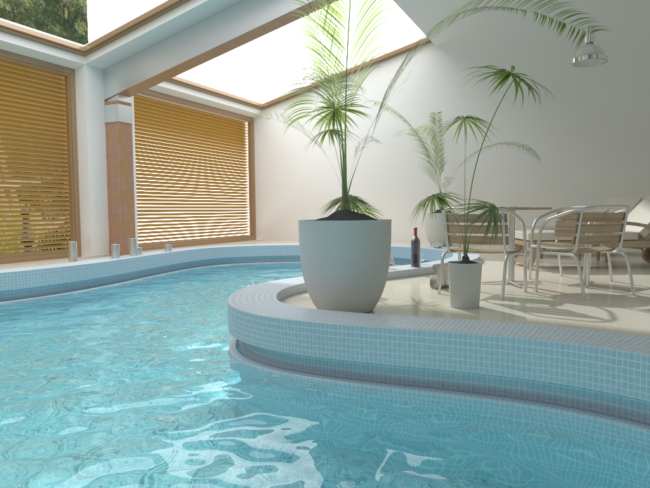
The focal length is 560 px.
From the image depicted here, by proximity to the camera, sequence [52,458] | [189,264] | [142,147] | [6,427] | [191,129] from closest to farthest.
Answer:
[52,458] < [6,427] < [189,264] < [142,147] < [191,129]

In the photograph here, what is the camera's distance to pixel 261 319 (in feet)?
11.3

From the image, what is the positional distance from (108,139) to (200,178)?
321 cm

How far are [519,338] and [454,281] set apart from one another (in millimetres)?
1287

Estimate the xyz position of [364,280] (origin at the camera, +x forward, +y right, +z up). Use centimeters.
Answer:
(374, 26, -24)

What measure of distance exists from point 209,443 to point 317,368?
1081mm

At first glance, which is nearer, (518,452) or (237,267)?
(518,452)

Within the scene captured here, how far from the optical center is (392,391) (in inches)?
119

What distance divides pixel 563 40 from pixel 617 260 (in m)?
5.31

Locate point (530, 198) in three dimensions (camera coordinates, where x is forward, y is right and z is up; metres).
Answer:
(11.24, 4.11, 0.91)

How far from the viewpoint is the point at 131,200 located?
30.9ft

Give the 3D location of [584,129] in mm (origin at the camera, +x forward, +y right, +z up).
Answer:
(10769, 4973, 2192)

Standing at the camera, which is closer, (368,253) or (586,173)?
(368,253)

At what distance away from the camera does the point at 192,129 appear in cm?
1211

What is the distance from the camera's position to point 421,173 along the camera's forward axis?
1215 cm

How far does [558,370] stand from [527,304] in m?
1.55

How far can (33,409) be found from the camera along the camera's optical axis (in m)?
2.79

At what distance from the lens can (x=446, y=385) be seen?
304cm

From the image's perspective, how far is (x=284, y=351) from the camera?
3344mm

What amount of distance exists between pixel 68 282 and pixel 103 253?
254 cm

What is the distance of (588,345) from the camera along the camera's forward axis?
2.60 m

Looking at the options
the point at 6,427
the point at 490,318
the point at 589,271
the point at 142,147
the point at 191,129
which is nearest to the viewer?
the point at 6,427

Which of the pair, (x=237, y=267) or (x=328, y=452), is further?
(x=237, y=267)
